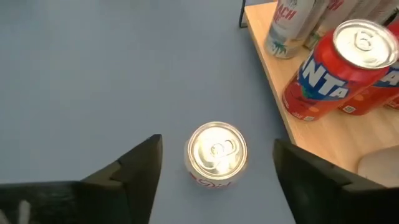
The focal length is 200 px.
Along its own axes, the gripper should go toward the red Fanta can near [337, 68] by 11 centimeters to the right and 3 centimeters up.
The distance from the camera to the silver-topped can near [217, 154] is 19 centimeters.
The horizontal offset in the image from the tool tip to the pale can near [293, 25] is 11 centimeters to the right.
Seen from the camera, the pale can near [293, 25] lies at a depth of 27 centimeters.
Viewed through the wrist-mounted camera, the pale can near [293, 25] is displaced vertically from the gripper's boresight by 7 centimeters up.
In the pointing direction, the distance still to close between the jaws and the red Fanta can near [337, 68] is 9 centimeters.
